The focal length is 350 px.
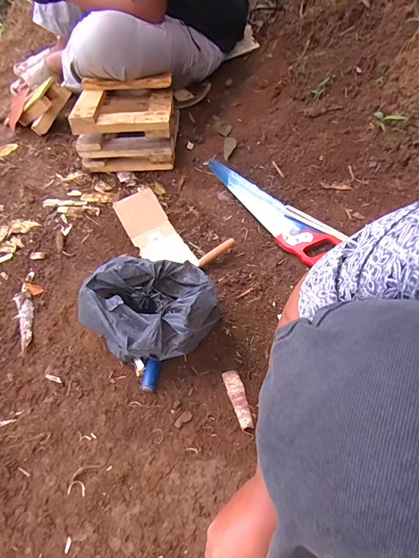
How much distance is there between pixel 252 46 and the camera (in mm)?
1241

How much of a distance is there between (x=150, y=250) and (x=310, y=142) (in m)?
0.498

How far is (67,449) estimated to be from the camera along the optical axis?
0.619 m

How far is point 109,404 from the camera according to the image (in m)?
0.631

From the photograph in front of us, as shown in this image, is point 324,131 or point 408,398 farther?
point 324,131

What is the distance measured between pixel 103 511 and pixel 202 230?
585 mm

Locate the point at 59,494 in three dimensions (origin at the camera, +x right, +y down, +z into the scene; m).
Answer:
(-0.247, 0.355, 0.584)

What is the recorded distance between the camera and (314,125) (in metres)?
0.923

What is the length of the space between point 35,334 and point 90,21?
2.651 feet

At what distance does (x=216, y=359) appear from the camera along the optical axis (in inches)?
25.67

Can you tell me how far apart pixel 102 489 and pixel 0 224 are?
71.7 centimetres

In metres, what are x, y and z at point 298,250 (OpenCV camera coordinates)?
(0.188, -0.060, 0.753)

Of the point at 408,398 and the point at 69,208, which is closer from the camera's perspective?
the point at 408,398

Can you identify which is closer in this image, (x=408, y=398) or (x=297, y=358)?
(x=408, y=398)

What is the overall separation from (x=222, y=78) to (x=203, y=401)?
1071 mm

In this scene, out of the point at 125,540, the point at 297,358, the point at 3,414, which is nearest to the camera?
the point at 297,358

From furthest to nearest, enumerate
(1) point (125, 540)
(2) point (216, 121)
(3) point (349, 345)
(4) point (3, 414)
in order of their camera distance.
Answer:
(2) point (216, 121) > (4) point (3, 414) > (1) point (125, 540) > (3) point (349, 345)

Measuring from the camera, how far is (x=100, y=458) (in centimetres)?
59.3

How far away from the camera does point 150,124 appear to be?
2.894 feet

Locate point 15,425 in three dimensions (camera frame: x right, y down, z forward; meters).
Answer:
(-0.362, 0.275, 0.663)

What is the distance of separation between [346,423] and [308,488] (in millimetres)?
35

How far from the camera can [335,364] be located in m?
0.158

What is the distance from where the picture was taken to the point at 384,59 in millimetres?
847
